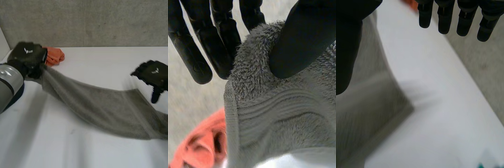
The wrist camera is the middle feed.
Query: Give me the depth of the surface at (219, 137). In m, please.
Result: Around 0.455 m.
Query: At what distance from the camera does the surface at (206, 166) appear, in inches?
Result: Its depth is about 14.8 in.
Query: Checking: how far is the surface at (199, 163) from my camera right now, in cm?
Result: I'd say 38.9 cm.
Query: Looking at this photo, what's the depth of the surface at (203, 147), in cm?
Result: Close to 41.3 cm.
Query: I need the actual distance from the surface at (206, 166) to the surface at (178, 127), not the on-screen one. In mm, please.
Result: It's about 363 mm.
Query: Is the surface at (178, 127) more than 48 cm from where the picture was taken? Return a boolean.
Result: True
